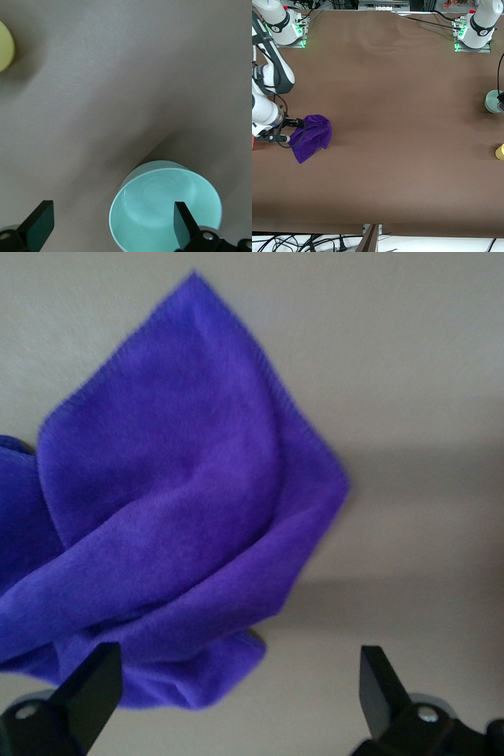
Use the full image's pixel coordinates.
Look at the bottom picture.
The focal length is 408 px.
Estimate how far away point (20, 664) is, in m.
0.221
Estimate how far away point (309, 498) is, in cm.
21.0
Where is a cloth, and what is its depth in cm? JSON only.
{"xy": [163, 535], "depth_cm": 19.9}
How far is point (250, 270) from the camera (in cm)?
19.4
